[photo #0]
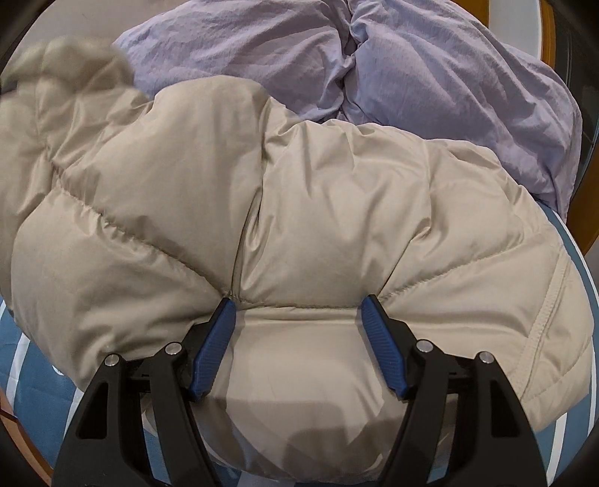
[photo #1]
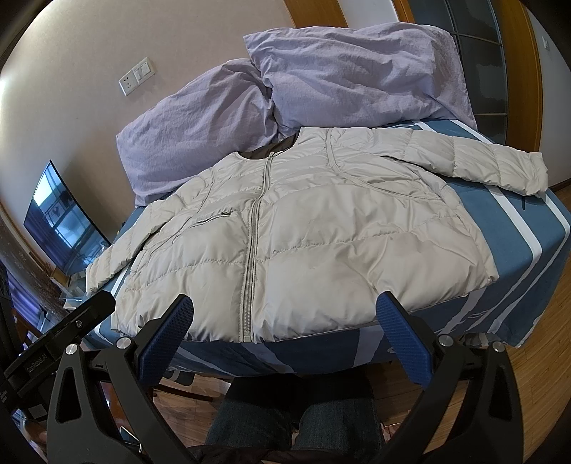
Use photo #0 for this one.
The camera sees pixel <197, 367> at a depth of 6.5 cm.
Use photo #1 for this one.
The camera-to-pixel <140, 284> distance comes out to 30.1 cm.
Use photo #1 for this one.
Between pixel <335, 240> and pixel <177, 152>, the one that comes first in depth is pixel <335, 240>.
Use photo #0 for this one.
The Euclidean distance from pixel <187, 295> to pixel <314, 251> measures 6.5 cm.
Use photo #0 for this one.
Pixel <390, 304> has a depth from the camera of 11.2 cm.
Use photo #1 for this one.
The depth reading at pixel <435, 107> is 44.6 cm.
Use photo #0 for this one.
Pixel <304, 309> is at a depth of 12.2 cm.
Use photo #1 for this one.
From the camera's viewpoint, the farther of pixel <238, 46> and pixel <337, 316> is pixel <238, 46>.
